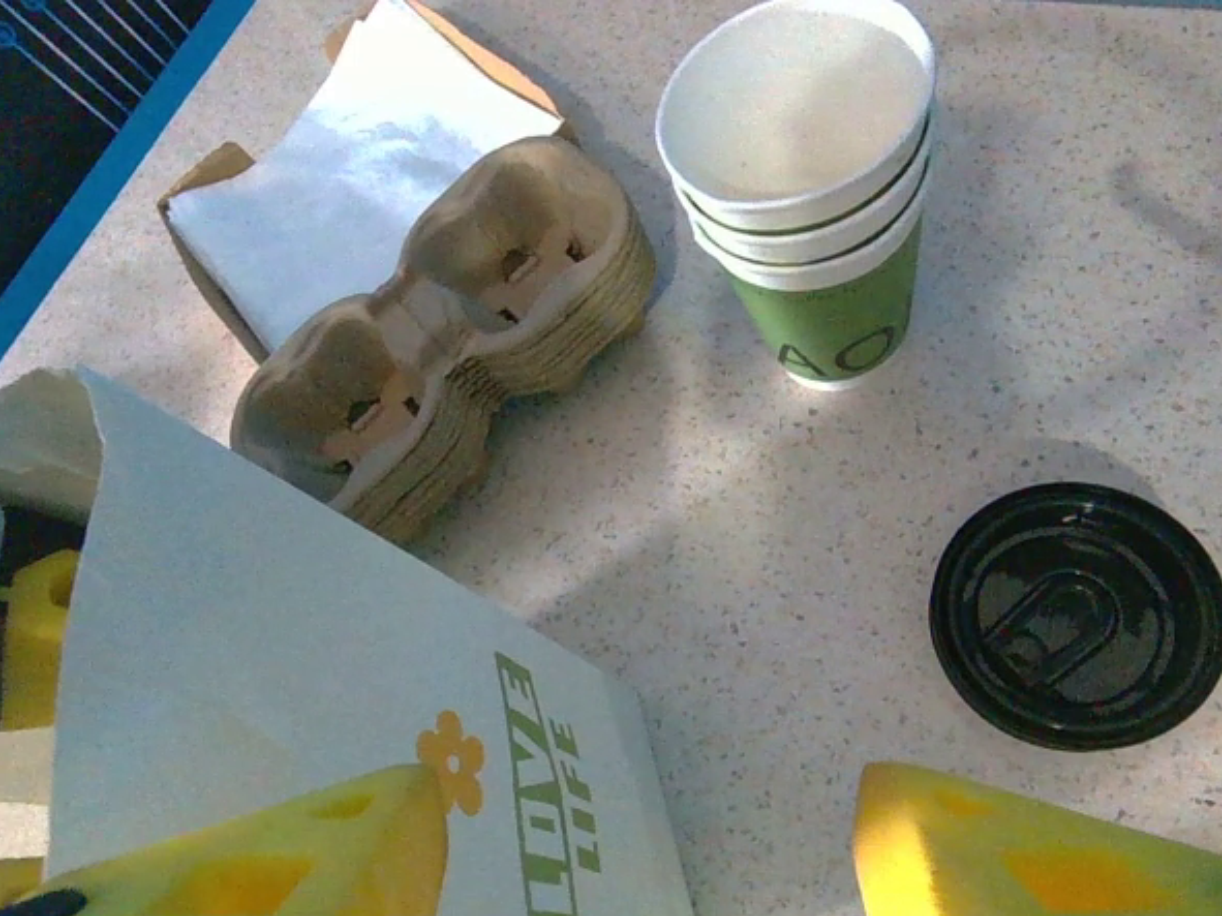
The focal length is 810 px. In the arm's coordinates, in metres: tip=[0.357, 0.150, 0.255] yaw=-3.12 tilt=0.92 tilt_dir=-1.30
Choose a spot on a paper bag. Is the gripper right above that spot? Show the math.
Paper bag: pixel (263, 656)
Going straight down, the gripper lands at: (846, 846)
Error right in the picture ~ -0.075 m
Error up in the picture ~ 0.027 m
Picture right, in the arm's axes = (cos(yaw), sin(yaw)) = (cos(-3.12), sin(-3.12)) = (-1.000, -0.022)
Picture up, in the arm's axes = (-sin(yaw), cos(yaw)) = (0.022, -1.000)
Move = error right * picture right + error up * picture up = -0.075 * (-1.000, -0.022) + 0.027 * (0.022, -1.000) = (0.076, -0.025) m
New position = tip + move = (0.357, 0.150) + (0.076, -0.025) = (0.433, 0.125) m
Distance to move = sqrt(0.076**2 + (-0.025)**2) = 0.080 m
Lined up (within 0.02 m)? 0.080 >= 0.02, so no
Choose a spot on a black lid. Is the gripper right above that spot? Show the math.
Black lid: pixel (1080, 611)
Going straight down, the gripper lands at: (846, 846)
Error right in the picture ~ 0.092 m
Error up in the picture ~ 0.074 m
Picture right, in the arm's axes = (cos(yaw), sin(yaw)) = (cos(-3.12), sin(-3.12)) = (-1.000, -0.022)
Picture up, in the arm's axes = (-sin(yaw), cos(yaw)) = (0.022, -1.000)
Move = error right * picture right + error up * picture up = 0.092 * (-1.000, -0.022) + 0.074 * (0.022, -1.000) = (-0.090, -0.076) m
New position = tip + move = (0.357, 0.150) + (-0.090, -0.076) = (0.267, 0.074) m
Distance to move = sqrt((-0.090)**2 + (-0.076)**2) = 0.118 m
Lined up (within 0.02 m)? 0.118 >= 0.02, so no
